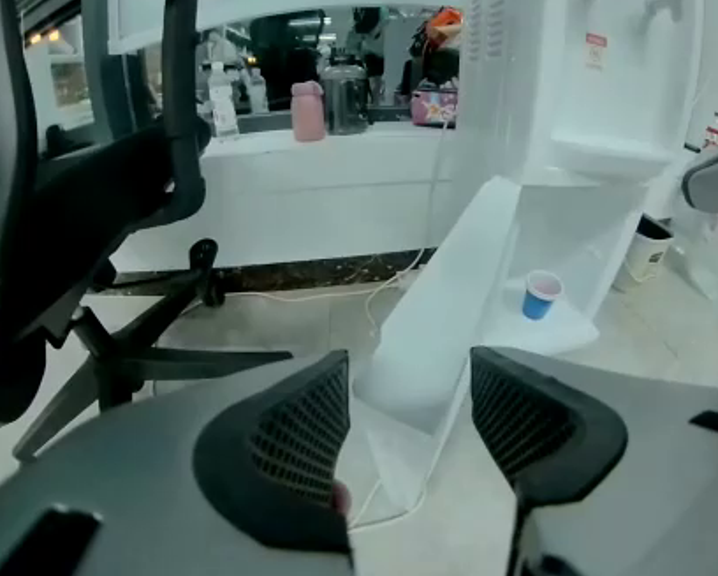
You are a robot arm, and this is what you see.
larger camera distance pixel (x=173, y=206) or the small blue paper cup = the small blue paper cup
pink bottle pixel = (x=307, y=108)
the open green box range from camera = can't see any open green box
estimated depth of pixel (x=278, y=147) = 519mm
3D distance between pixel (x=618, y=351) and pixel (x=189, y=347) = 992mm
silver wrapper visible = no
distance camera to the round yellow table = not in frame
